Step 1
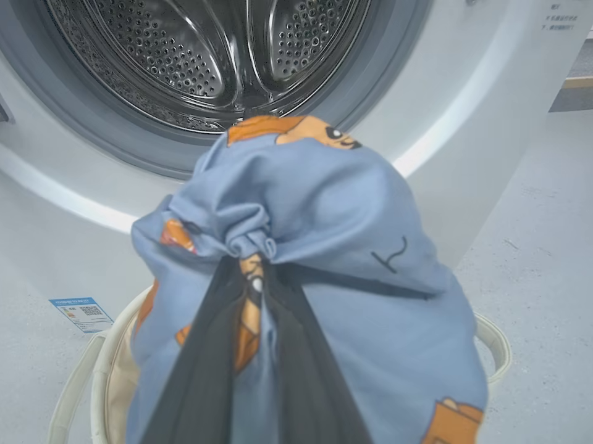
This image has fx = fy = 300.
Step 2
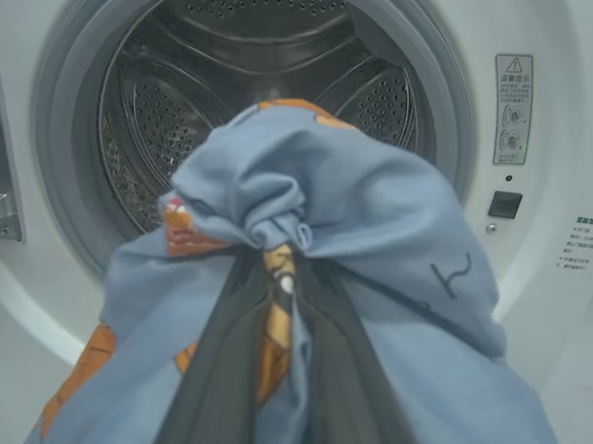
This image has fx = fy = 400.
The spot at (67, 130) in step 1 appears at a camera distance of twenty-four centimetres.
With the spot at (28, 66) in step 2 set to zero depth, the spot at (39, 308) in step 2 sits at ten centimetres.
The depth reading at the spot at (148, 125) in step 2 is sixty-two centimetres.
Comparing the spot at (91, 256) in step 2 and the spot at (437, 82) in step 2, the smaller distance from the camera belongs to the spot at (437, 82) in step 2.
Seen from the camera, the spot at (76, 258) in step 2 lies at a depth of thirty-three centimetres.
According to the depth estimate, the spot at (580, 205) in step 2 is thirty centimetres from the camera.
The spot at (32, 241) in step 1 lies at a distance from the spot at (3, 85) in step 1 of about eighteen centimetres.
